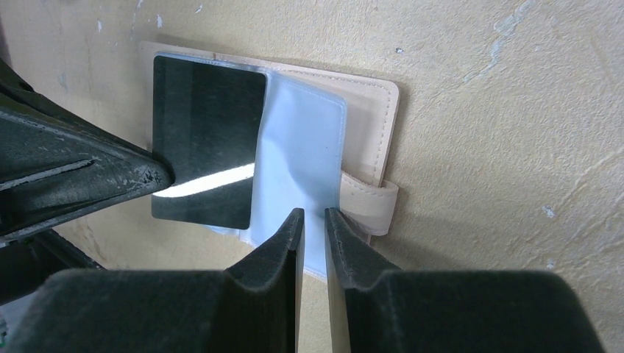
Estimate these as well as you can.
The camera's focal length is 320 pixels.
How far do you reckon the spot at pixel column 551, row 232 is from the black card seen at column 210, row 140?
roughly 16.0 cm
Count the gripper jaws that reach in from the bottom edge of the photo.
Two
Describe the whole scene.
A pale pinkish-beige holder with stitched edges and a light blue inner panel lies on a scuffed beige surface. A black card with a shiny pale stripe rests on its left part, touched by the tip of a dark object coming in from the left. Two dark gripper jaws point in from the bottom edge.
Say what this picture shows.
The picture shows a pale pinkish-beige and light blue holder with a black card on it, lying on a worn beige surface near dark gripper parts.
